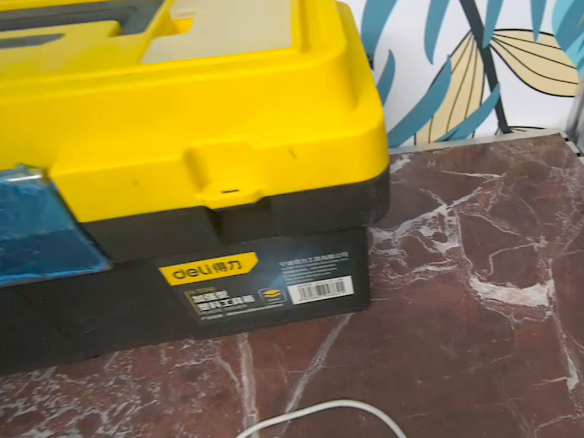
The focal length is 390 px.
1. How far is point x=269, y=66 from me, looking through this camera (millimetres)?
Roughly 175 mm
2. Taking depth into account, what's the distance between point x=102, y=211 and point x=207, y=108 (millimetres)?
Roughly 67 mm
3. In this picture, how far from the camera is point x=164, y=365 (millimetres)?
Roughly 302 mm
